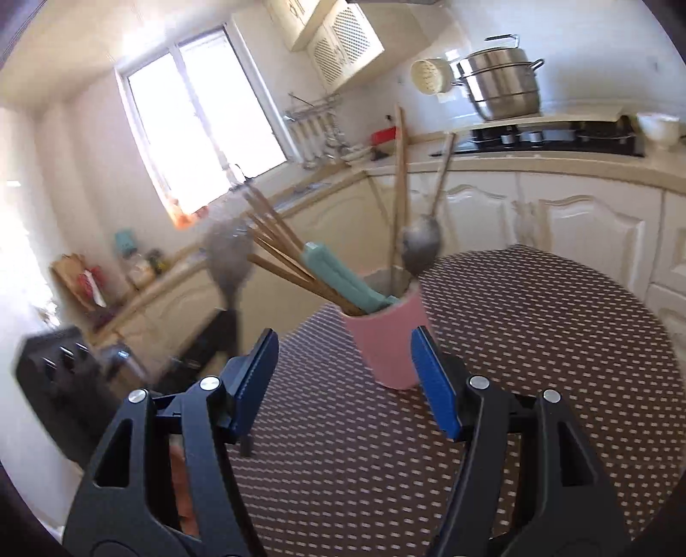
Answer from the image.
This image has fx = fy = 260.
Which one is more distant from the lens: the surface at column 428, row 58 or the cup at column 388, row 343?

The surface at column 428, row 58.

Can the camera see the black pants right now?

No.

